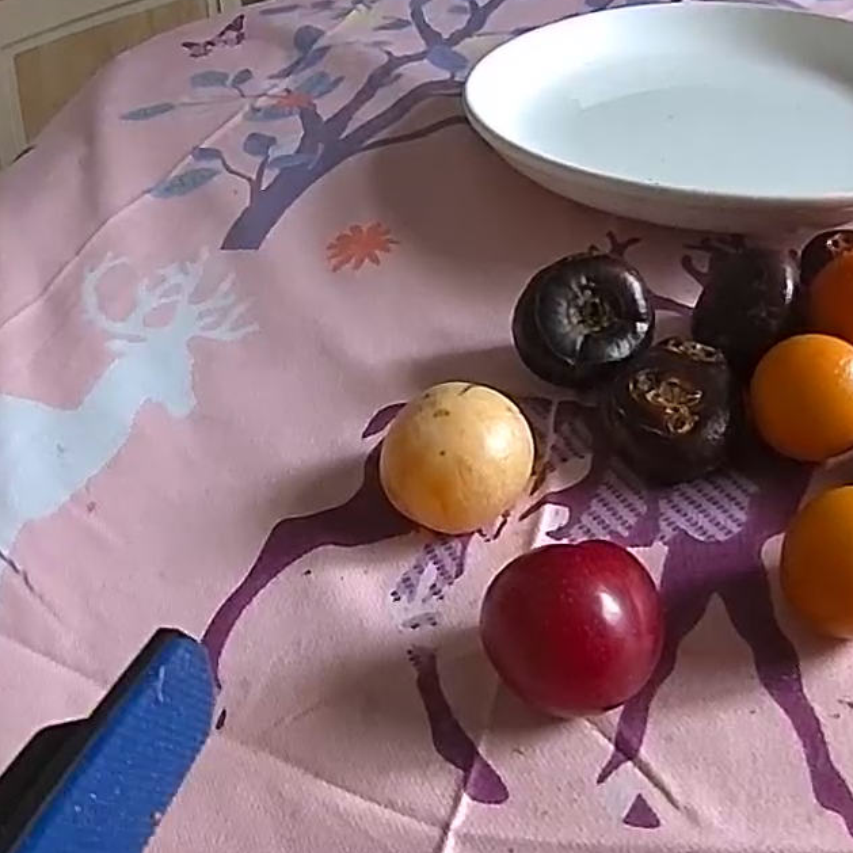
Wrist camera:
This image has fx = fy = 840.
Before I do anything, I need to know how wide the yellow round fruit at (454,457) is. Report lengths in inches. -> 1.7 inches
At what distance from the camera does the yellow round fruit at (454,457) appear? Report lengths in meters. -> 0.217 meters
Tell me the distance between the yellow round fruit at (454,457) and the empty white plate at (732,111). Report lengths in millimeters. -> 277 millimeters
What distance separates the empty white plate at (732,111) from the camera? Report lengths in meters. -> 0.405 meters
